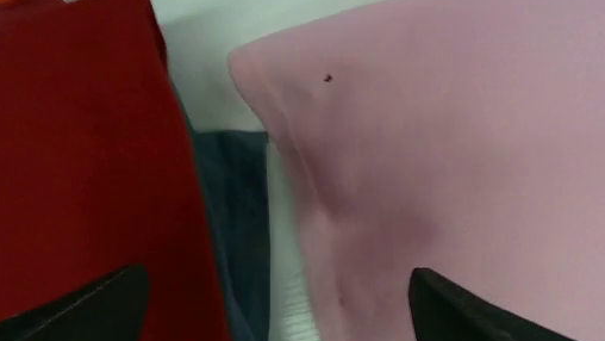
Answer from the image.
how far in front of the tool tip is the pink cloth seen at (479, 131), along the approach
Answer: 10.1 centimeters
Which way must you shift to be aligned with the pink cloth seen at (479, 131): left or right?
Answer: right
